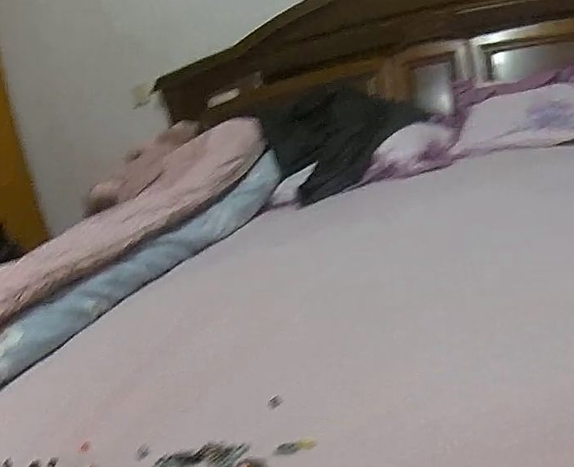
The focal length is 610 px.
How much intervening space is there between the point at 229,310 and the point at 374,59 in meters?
1.46

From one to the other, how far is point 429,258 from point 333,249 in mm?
226

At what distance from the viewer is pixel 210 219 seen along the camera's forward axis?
4.986 ft

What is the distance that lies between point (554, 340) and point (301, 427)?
0.664ft

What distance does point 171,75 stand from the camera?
240.6 cm

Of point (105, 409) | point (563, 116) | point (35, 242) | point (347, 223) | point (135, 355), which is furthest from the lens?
point (35, 242)

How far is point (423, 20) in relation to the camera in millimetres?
1947

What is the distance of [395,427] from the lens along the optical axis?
379 millimetres

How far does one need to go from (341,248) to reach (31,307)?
1.803 feet

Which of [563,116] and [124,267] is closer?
[124,267]

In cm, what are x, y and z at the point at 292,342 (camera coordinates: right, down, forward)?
(0.5, 10.5, 59.6)

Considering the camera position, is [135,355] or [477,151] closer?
[135,355]

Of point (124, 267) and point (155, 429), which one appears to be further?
point (124, 267)

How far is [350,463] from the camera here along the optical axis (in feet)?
1.16

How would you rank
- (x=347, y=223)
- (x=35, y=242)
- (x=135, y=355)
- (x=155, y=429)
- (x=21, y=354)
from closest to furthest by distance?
(x=155, y=429)
(x=135, y=355)
(x=21, y=354)
(x=347, y=223)
(x=35, y=242)

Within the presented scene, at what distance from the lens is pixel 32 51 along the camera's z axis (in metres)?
2.69

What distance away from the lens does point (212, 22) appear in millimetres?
2309

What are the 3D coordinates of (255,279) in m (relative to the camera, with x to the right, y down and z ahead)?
(-0.046, 0.066, 0.912)

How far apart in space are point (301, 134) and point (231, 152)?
21.3 centimetres

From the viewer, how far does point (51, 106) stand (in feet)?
8.98

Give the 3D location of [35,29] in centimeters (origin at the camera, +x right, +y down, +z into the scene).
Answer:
(-122.3, -101.4, 265.4)

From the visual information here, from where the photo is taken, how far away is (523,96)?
1.68 m

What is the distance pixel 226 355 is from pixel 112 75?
2227 millimetres
